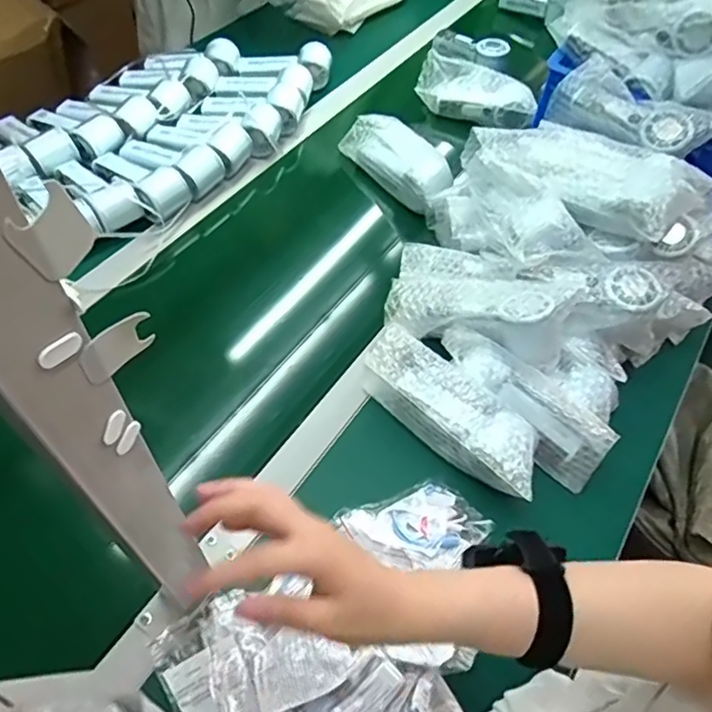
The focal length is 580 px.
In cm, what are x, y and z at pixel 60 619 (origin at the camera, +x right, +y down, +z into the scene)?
(-35.7, 31.8, 70.3)

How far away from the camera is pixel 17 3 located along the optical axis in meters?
1.179

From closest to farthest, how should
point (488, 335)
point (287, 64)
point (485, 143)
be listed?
point (488, 335) → point (485, 143) → point (287, 64)

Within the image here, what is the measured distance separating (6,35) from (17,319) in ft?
4.373

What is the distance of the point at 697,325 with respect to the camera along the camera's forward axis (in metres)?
0.685

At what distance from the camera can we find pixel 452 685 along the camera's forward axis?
0.489 meters

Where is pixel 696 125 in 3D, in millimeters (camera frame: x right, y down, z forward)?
(398, -270, 680)

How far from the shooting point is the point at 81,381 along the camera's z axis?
9.39 inches

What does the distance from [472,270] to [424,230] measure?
16.9cm

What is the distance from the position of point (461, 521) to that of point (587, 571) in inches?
7.56

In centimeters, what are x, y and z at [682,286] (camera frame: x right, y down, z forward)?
(38.7, -8.2, 68.9)

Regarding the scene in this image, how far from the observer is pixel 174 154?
81.4 centimetres

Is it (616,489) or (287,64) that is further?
(287,64)

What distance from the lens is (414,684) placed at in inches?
18.28

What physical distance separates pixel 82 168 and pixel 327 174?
0.486 metres

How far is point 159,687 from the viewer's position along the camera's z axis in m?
0.472

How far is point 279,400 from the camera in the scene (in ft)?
2.112

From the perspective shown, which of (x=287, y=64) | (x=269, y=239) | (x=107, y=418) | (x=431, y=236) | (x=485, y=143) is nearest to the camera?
(x=107, y=418)

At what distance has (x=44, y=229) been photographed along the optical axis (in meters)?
0.190

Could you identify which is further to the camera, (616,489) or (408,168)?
(408,168)

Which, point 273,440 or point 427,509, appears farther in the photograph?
point 273,440

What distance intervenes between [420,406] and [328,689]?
10.50 inches

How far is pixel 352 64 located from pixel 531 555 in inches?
40.39
